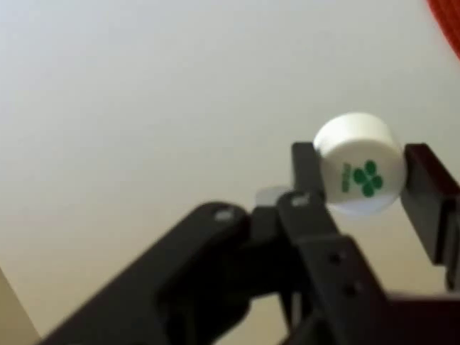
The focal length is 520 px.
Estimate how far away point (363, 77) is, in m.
0.259
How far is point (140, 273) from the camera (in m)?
0.099
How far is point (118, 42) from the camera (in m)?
0.260
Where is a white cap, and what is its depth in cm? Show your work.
Pixel: (357, 145)
Endpoints: (349, 113), (374, 212)
Size in the image = √((374 - 349)² + (212 - 113)²) = 102 px
Actual size ≈ 3.3 cm
Distance from the camera = focal length × actual size / size in the image = 520 × 3.3 / 102 = 16.8 cm
